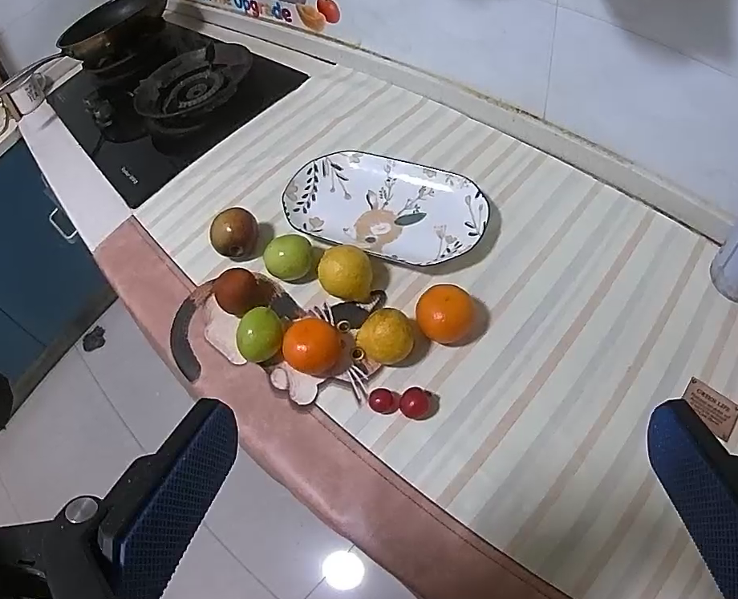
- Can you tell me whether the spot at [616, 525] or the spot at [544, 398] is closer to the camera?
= spot at [616, 525]
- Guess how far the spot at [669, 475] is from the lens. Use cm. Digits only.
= 9.5
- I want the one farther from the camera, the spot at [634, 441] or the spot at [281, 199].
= spot at [281, 199]
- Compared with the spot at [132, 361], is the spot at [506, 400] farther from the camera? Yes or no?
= No.
